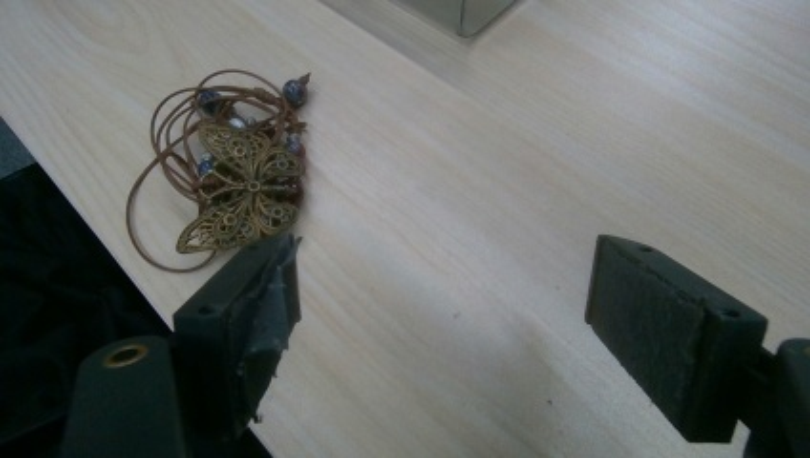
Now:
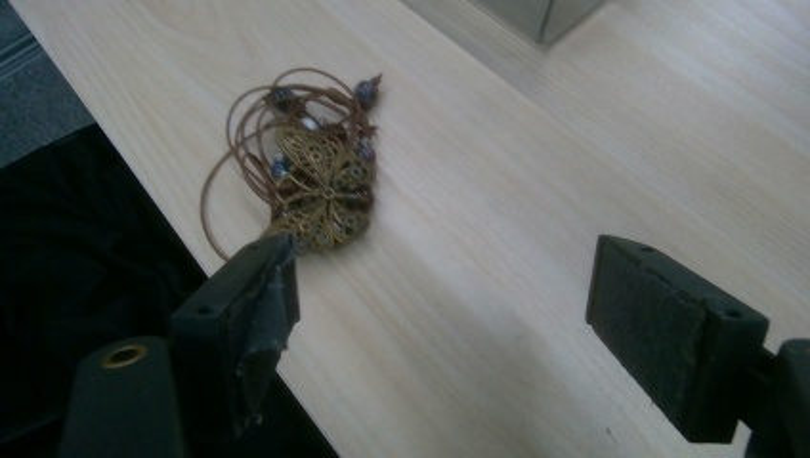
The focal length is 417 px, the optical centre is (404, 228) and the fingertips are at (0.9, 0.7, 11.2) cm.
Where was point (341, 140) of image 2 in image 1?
[267, 135]
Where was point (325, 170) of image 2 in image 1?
[250, 163]
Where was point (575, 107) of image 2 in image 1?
[500, 94]
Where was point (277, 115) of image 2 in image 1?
[204, 117]
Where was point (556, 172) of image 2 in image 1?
[485, 155]
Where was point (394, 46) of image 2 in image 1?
[323, 49]
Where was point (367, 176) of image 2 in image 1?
[294, 168]
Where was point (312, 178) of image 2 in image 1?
[237, 173]
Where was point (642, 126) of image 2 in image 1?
[566, 107]
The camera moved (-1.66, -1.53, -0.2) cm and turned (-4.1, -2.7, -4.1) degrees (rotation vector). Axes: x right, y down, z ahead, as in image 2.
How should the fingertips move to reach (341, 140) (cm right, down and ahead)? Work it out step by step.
Same point in image 1: (267, 135)
Lens distortion: small
Without the rotation = (267, 135) rotated by (4.1, 2.7, 4.1) degrees = (294, 96)
Shift in x = 294 - 341 = -47 px
Pixels from centre = 294 - 404 = -110 px
Depth = (focal length * move right - pixels from centre * move ahead) / shift = (417 * (-1.66) - (-110) * (-0.2)) / (-47) = (-692.22 - 22) / (-47) = -714.22 / (-47) = 15.2 cm
Right of the camera = (x - centre x) * depth / focal length = (341 - 404) * 15.2 / 417 = -2.3 cm
Down from the camera = (y - centre y) * depth / focal length = (140 - 228) * 15.2 / 417 = -3.2 cm
Offset = (right, down, depth) - fingertips = (-2.3, -3.2, 15.2) - (0.9, 0.7, 11.2) = (-3.2, -3.9, 4.0) cm
If I closed now, would that point be between the fingertips? no
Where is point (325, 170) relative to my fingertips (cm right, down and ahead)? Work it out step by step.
Same point in image 1: (250, 163)
Lens distortion: small
Without the rotation = (250, 163) rotated by (4.1, 2.7, 4.1) degrees = (276, 123)
Shift in x = 276 - 325 = -49 px
Pixels from centre = 276 - 404 = -128 px
Depth = (focal length * move right - pixels from centre * move ahead) / shift = (417 * (-1.66) - (-128) * (-0.2)) / (-49) = (-692.22 - 25.6) / (-49) = -717.82 / (-49) = 14.6 cm
Right of the camera = (x - centre x) * depth / focal length = (325 - 404) * 14.6 / 417 = -2.8 cm
Down from the camera = (y - centre y) * depth / focal length = (170 - 228) * 14.6 / 417 = -2.0 cm
Offset = (right, down, depth) - fingertips = (-2.8, -2.0, 14.6) - (0.9, 0.7, 11.2) = (-3.7, -2.7, 3.4) cm
If I closed now, would that point be between the fingertips? no
